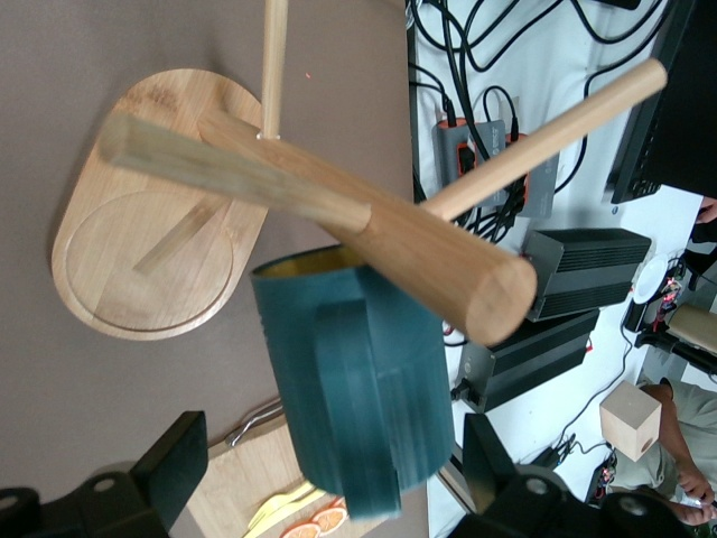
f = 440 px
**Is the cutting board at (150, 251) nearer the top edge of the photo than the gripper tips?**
yes

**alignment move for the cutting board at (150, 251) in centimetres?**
left: 15.1 centimeters, up: 6.4 centimeters

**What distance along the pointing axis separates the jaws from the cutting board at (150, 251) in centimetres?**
approx. 17.1 centimeters

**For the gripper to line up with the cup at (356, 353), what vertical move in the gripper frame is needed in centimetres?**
up: 3.9 centimeters

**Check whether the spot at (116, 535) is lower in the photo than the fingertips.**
yes

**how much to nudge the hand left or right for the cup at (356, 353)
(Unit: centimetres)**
right: 0.9 centimeters

